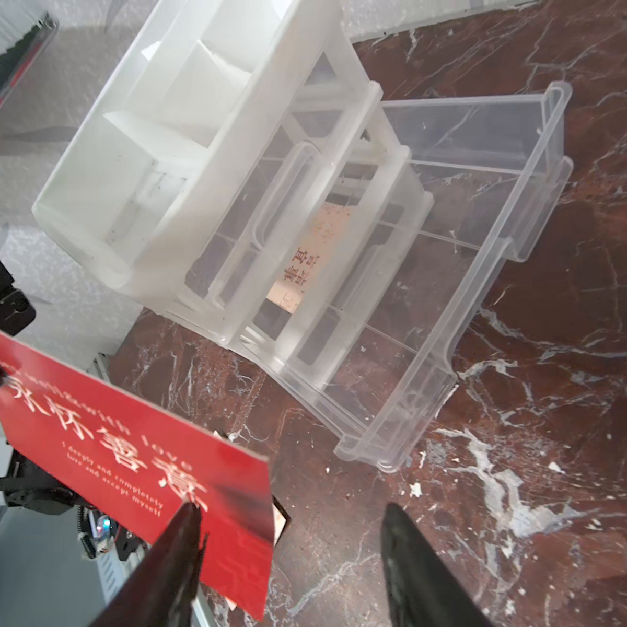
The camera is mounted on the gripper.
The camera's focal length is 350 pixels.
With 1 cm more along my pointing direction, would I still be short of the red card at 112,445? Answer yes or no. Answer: yes
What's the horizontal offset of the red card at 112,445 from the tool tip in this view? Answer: left by 0.059 m
